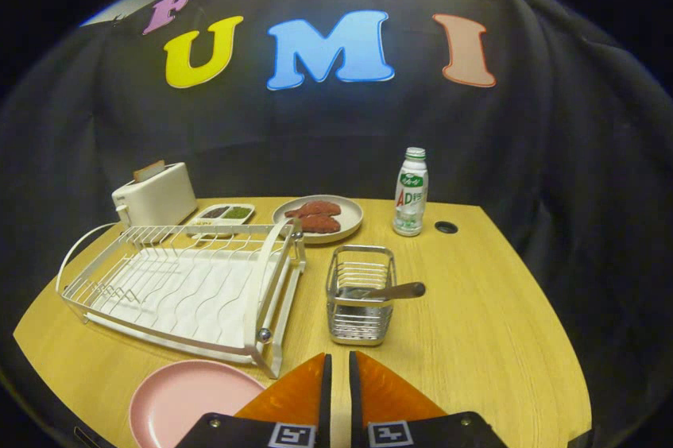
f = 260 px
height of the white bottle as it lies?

18.7 centimeters

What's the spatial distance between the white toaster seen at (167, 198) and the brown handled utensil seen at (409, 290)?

60.4 centimeters

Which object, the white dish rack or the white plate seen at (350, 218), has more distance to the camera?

The white plate

